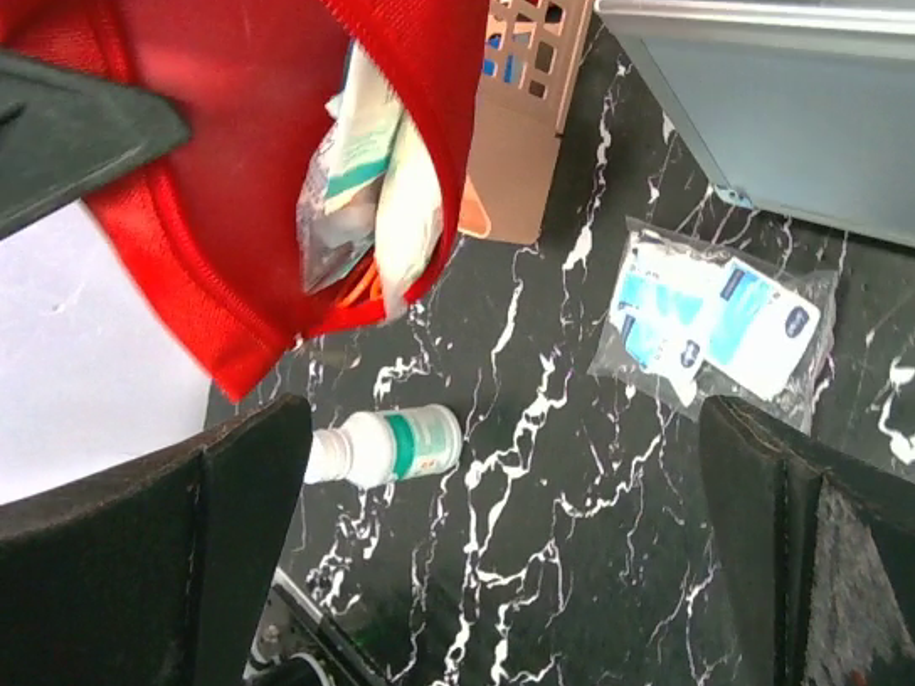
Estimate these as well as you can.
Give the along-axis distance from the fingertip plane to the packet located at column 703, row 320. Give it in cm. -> roughly 12.4 cm
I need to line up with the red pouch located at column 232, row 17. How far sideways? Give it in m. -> 0.069 m to the left
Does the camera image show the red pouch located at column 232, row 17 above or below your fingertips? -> above
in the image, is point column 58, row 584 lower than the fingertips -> yes
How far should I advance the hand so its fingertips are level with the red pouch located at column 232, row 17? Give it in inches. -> roughly 3.4 in
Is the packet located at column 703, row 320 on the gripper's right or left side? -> right
